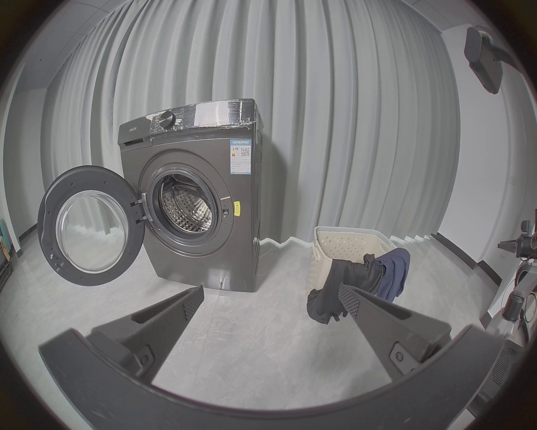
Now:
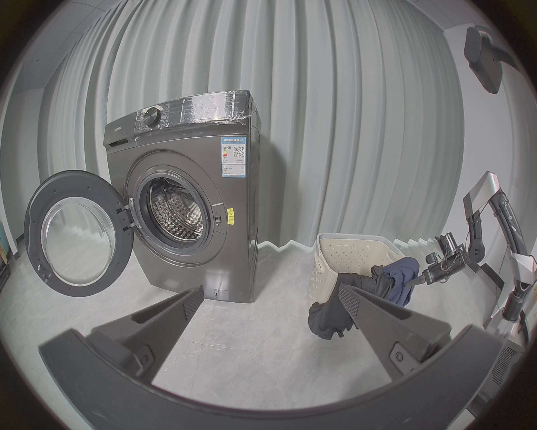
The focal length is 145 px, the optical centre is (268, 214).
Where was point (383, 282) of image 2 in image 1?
[374, 269]
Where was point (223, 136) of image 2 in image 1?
[231, 138]
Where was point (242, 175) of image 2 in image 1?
[248, 172]
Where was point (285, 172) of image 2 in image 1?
[285, 171]
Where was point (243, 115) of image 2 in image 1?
[249, 121]
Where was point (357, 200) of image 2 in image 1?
[353, 198]
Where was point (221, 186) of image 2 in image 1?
[229, 181]
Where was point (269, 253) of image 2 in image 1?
[270, 248]
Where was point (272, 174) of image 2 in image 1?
[273, 173]
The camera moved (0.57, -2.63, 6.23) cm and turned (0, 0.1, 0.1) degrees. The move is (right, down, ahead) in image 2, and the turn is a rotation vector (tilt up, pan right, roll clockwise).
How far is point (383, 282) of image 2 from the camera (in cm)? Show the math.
Match in image 1: (374, 269)
Lens distortion: too large to triangulate
Depth by eye ≈ 37.5 cm
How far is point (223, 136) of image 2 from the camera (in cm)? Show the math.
Match in image 1: (231, 138)
Lens distortion: too large to triangulate
Depth by eye ≈ 34.6 cm
